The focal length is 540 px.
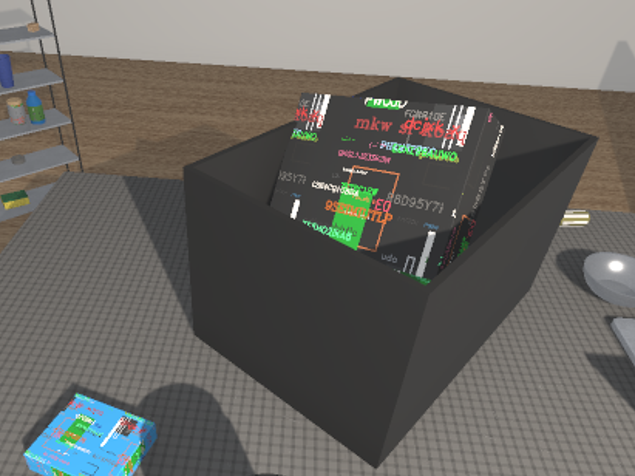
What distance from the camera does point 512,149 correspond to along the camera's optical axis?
701mm

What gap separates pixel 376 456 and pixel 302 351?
0.120 m

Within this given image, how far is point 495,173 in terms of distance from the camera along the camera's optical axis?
72.6 centimetres

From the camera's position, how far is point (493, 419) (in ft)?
1.875

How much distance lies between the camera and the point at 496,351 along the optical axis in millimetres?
657

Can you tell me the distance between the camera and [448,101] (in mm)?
727

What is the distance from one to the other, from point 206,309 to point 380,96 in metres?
0.364

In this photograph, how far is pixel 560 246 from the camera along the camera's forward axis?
0.863 metres

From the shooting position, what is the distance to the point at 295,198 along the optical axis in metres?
0.596

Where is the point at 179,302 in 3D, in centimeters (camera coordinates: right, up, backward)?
(-17.6, -8.2, -67.2)

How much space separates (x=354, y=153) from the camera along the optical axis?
0.566 metres

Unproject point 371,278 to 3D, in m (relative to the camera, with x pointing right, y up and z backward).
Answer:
(0.040, -0.031, -0.411)
